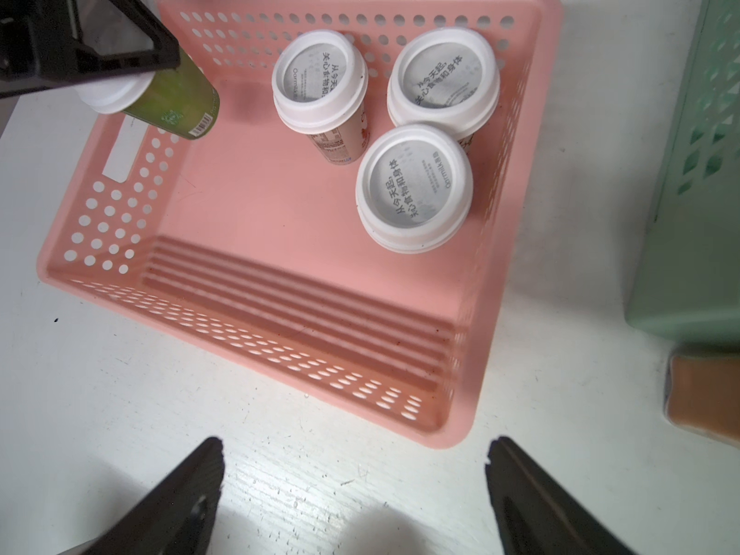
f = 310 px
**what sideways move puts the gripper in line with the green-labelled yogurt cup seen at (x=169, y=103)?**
It comes to 5.1 inches left.

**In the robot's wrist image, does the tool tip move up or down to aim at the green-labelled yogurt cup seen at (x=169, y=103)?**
Up, in its own frame.

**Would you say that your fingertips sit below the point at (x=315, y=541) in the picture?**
No.

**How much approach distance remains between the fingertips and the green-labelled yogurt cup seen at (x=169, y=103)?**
The green-labelled yogurt cup seen at (x=169, y=103): 7.0 inches.

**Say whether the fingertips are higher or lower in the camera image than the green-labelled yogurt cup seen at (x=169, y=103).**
In the camera image, the fingertips appear lower than the green-labelled yogurt cup seen at (x=169, y=103).

